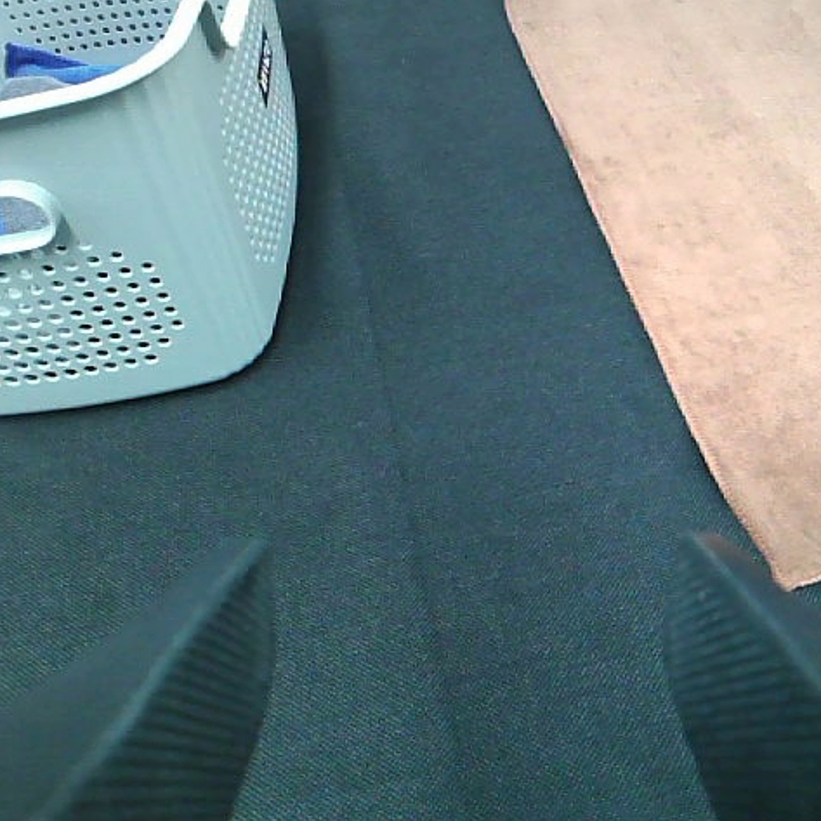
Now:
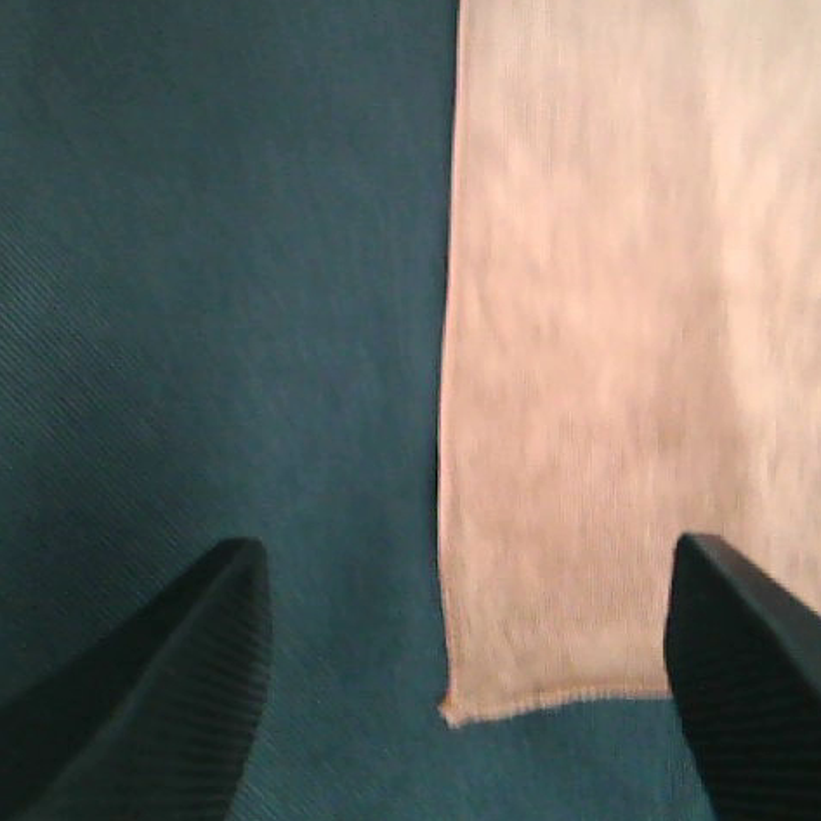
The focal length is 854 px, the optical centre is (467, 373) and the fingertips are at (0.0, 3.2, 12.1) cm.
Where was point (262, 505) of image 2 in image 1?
[591, 505]
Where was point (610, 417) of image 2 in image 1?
out of view
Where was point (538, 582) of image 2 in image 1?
[817, 495]
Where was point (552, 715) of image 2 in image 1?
out of view
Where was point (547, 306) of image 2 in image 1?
[732, 329]
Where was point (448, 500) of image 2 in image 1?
[717, 466]
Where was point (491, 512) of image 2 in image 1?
[754, 463]
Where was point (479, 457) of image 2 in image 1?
[727, 432]
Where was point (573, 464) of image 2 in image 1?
[806, 414]
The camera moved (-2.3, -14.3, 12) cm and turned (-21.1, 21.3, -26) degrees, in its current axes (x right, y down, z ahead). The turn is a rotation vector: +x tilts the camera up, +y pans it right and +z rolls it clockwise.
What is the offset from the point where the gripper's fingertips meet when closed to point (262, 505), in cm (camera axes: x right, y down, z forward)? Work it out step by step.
In image 1: (591, 505)
Lens distortion: small
With the camera's turn undone = (591, 505) rotated by (21.1, -21.3, 26) degrees = (277, 162)
Disparity in y = 162 − 505 = -343 px
Pixels from centre = 162 − 373 = -211 px
Depth = (focal length × move down − pixels from centre × move ahead) ÷ disparity = (854 × (-14.3) − (-211) × 12) ÷ (-343) = (-12212.2 − (-2532)) ÷ (-343) = -9680.2 ÷ (-343) = 28.2 cm
Right of the camera = (x − centre x) × depth ÷ focal length = (262 − 467) × 28.2 ÷ 854 = -6.8 cm
Down from the camera = (y − centre y) × depth ÷ focal length = (505 − 373) × 28.2 ÷ 854 = 4.4 cm
From the fingertips = (right, down, depth) − fingertips = (-6.8, 4.4, 28.2) − (0.0, 3.2, 12.1) = (-6.8, 1.2, 16.1) cm
Is that point where the fingertips would close? no
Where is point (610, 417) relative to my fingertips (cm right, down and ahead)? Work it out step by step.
In image 1: out of view, so can't triangulate
Depth ≈ 35.3 cm
Right of the camera = (x − centre x) × depth ÷ focal length = (610 − 467) × 35.3 ÷ 854 = 5.9 cm
Down from the camera = (y − centre y) × depth ÷ focal length = (417 − 373) × 35.3 ÷ 854 = 1.8 cm
From the fingertips = (right, down, depth) − fingertips = (5.9, 1.8, 35.3) − (0.0, 3.2, 12.1) = (5.9, -1.4, 23.2) cm
Is that point where the fingertips would close? no
